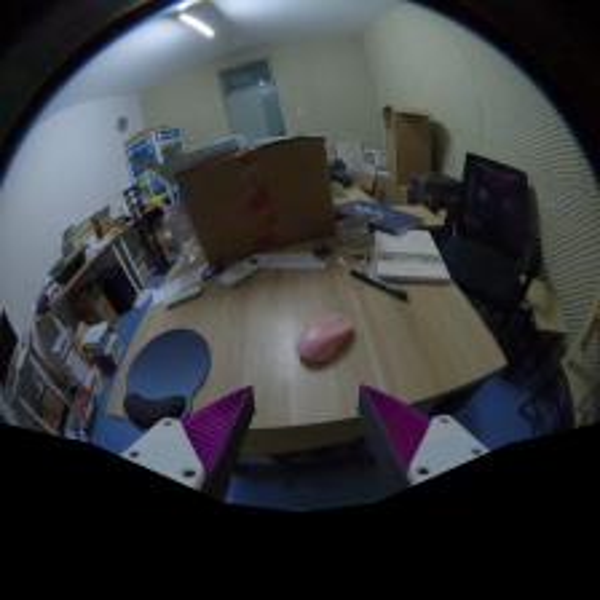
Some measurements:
1. Does a leftward nudge carry the notebook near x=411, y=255 toward the centre or away from the centre of the image?
Toward the centre.
2. Which half of the picture would contain the notebook, right or left, after a flip that keeps the top and bottom edges where they are?
Left.
3. Suppose the large cardboard box near x=277, y=194 and the pink computer mouse traded containers that were each made to measure. Which would end up with spare room, the large cardboard box near x=277, y=194 or the pink computer mouse?
The pink computer mouse.
